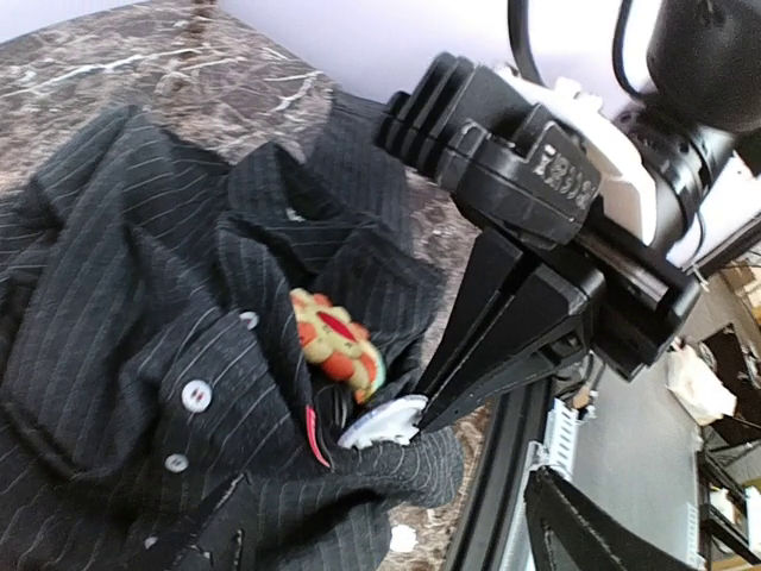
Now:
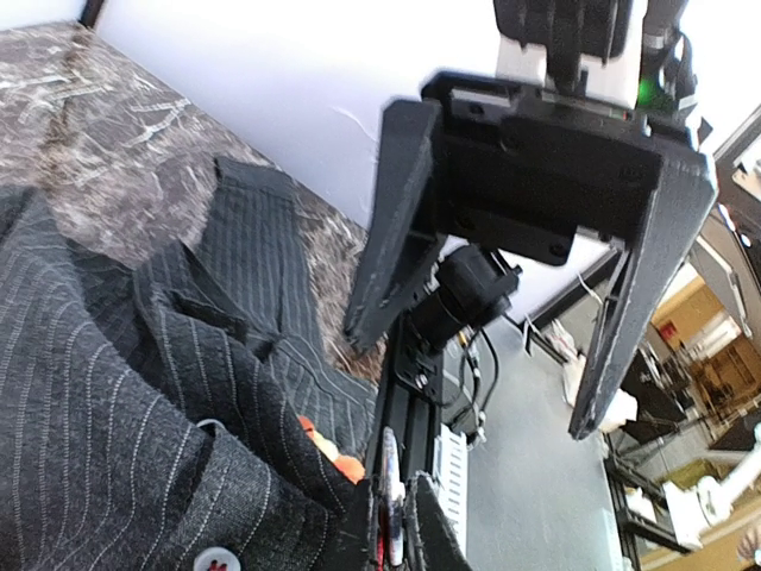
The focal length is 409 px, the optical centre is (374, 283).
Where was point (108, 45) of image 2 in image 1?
[233, 17]
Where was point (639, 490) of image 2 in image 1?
[723, 490]
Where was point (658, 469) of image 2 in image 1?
[743, 472]
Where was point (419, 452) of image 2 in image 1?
[534, 421]
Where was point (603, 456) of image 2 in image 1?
[696, 449]
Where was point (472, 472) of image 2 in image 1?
[580, 447]
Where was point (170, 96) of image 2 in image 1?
[301, 66]
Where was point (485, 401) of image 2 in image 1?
[597, 379]
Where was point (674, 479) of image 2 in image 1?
[756, 486]
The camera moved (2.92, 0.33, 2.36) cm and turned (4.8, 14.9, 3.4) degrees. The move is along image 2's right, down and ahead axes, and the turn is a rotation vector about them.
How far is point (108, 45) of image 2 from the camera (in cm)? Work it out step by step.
Same point in image 1: (233, 17)
Lens distortion: too large to triangulate
Estimated depth: about 47.5 cm
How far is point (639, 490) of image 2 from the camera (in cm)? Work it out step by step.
Same point in image 1: (723, 490)
Lens distortion: too large to triangulate
Estimated depth: about 60.8 cm
